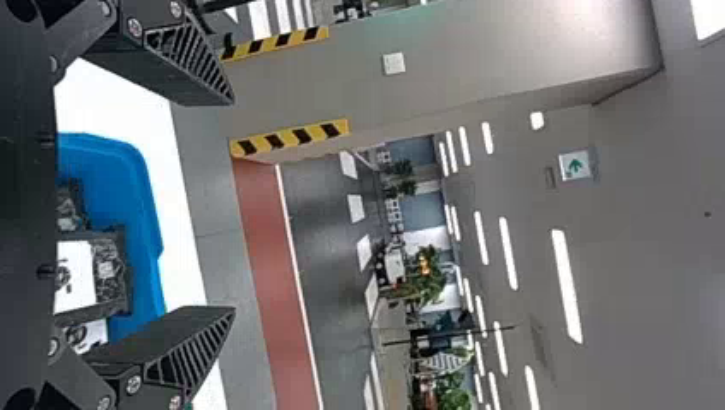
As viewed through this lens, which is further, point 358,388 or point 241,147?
point 358,388

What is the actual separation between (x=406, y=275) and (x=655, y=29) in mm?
7807

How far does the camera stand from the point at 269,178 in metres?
3.260

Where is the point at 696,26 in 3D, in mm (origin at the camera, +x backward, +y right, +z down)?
(-1887, 1676, -905)

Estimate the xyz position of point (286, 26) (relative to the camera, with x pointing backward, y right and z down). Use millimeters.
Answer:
(-4640, -1029, -2225)

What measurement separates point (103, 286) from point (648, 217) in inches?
121.52

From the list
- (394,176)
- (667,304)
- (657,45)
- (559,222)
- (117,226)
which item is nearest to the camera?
(117,226)

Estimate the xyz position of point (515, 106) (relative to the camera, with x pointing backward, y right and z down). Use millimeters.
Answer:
(-2581, 1026, -675)

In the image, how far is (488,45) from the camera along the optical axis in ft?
7.405

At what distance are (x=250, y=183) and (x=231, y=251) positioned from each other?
2.491 feet

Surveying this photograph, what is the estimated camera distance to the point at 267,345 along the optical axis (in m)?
2.661

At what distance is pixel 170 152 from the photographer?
22.96 inches

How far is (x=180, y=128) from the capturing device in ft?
6.370

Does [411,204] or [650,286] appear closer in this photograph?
[650,286]

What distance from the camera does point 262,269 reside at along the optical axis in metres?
2.819

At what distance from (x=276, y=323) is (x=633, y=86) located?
119.45 inches

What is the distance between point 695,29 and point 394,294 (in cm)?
772.9

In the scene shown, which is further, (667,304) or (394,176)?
(394,176)

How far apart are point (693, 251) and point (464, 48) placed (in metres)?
1.828

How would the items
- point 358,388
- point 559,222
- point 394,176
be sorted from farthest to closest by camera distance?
point 394,176, point 358,388, point 559,222

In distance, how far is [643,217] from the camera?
2.587 meters

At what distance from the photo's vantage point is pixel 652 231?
2515 mm

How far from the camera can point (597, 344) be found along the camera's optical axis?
3.676 m
